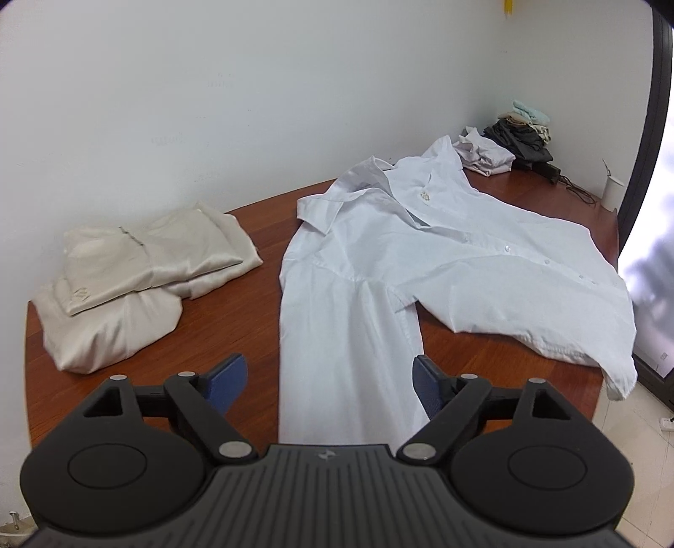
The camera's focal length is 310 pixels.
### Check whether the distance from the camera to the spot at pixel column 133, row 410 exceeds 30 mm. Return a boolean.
True

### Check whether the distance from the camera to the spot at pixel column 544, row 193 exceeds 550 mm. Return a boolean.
True

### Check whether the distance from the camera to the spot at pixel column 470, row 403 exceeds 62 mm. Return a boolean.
True

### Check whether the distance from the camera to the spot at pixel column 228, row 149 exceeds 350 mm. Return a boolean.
True

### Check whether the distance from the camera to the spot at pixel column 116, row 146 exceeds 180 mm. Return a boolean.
True

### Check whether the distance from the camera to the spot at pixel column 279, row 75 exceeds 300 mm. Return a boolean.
True

